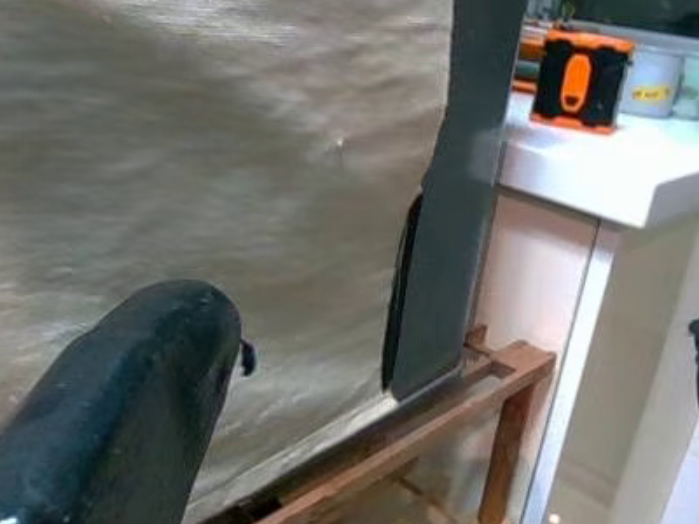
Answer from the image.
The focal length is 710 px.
i need the depth for the surface at (74, 41)
[centimeters] Just the number.
=> 23.0
Taking depth into account, what's the distance between the surface at (556, 152) and the surface at (74, 41) (centimeters)? Just the number.
=> 39.6
Along the viewing direction, how far away is the surface at (117, 56) (centimeters)? Just the number.
=> 24.0
Guess how far the surface at (556, 152) is from the lens. [centimeters] Just the number.
=> 53.7
Which has more distance from the camera: the surface at (137, 198) or the surface at (698, 91)?
=> surface at (698, 91)
